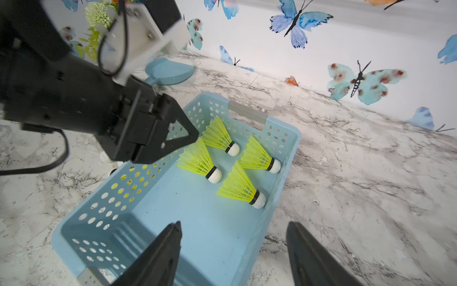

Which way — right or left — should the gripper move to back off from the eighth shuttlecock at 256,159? left
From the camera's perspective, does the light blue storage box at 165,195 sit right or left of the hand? left
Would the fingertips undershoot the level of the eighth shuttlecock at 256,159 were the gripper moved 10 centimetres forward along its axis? yes
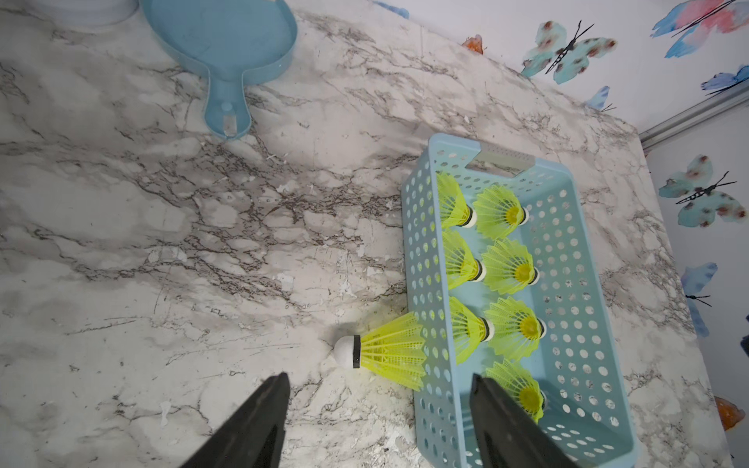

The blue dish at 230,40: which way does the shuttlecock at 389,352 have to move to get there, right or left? left
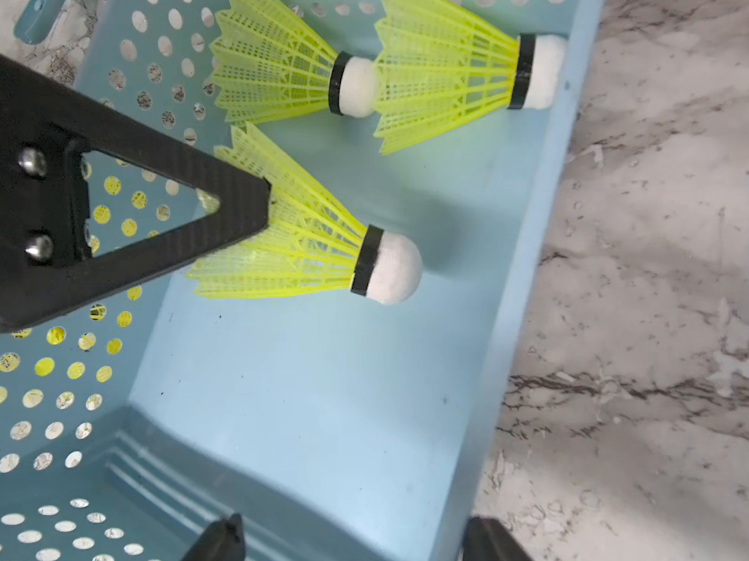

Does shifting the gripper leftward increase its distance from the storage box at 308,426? no
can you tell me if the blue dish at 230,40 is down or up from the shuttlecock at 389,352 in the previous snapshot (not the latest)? up
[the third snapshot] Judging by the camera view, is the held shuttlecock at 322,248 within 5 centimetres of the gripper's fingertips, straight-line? no
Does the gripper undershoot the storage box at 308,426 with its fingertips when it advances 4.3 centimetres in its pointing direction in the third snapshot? yes
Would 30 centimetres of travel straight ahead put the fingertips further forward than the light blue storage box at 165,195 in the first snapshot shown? yes
